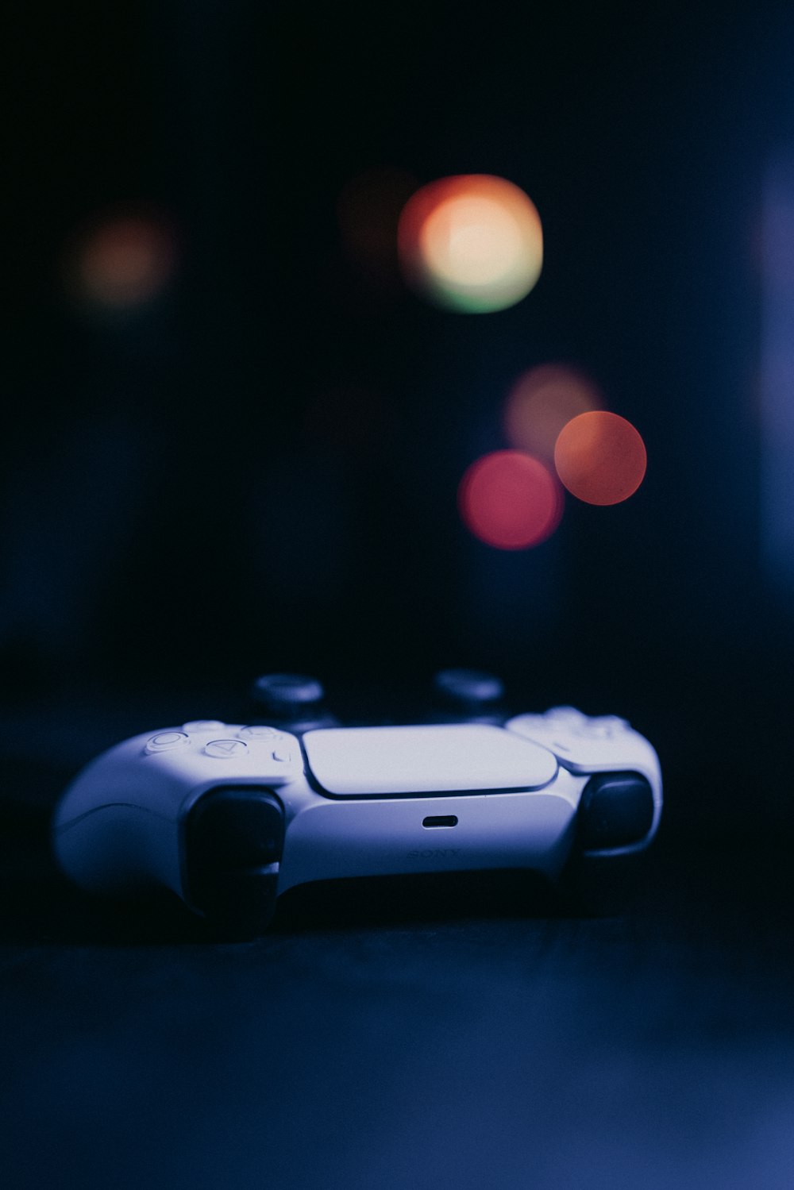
What distance is point [105, 914] from the camera at in centimetres? A rough figure will do.

31

If I drew a straight line from the playstation 5 dualsense controller located at [354, 807] to point [709, 939], how long would it be in centimetres? A rough figure will do.

10

Depth ordering question: point [5, 822] in front of point [709, 939] relative to the camera? Answer yes or no.

No.

Checking: how far is the playstation 5 dualsense controller located at [354, 807] from my camera right now in centimetres? A rough figure will do.

29

What's the depth of the touchpad in this frame in centimetres? A rough figure will do.

31

What is the true 3D distance from the touchpad located at [425, 760] to point [237, 896] in centimetres? A rough figure will do.

6

